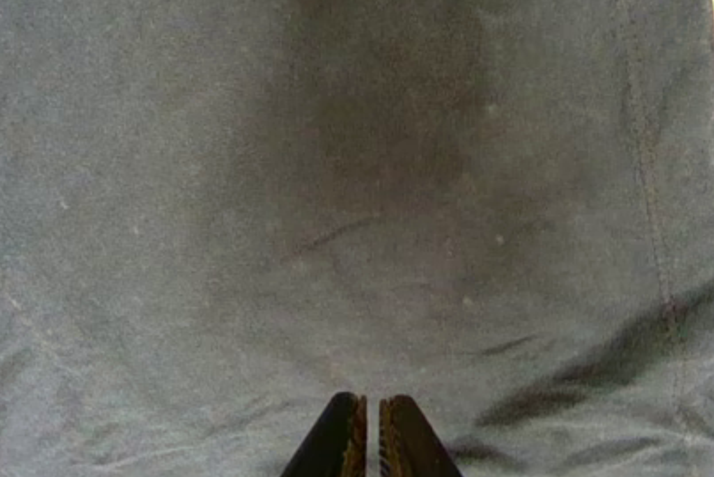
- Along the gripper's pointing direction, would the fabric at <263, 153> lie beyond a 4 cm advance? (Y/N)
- Y
